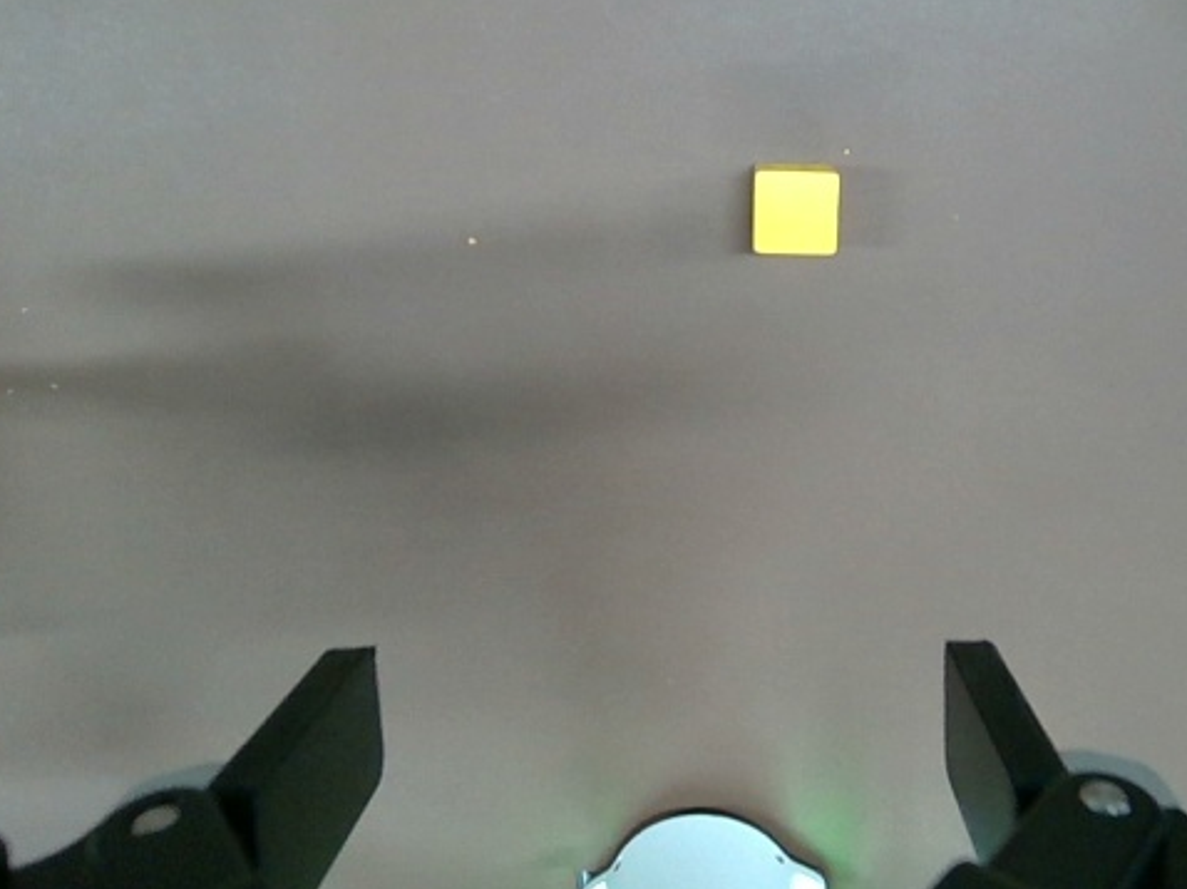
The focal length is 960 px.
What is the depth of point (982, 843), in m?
0.13
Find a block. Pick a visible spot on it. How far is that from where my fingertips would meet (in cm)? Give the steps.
Where the fingertips would meet: at (662, 661), depth ≈ 16.4 cm
Block: at (793, 209), depth ≈ 57.2 cm
Forward = object depth - fingertip depth = 57.2 - 16.4 = 40.8 cm
Right of the fingertips ≈ 5.1 cm
Down from the fingertips ≈ -12.0 cm
Straight-line distance = √(forward² + right² + down²) = √(40.8² + 5.1² + (-12.0)²) = 42.8 cm
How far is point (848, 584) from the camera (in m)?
0.68
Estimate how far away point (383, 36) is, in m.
0.60
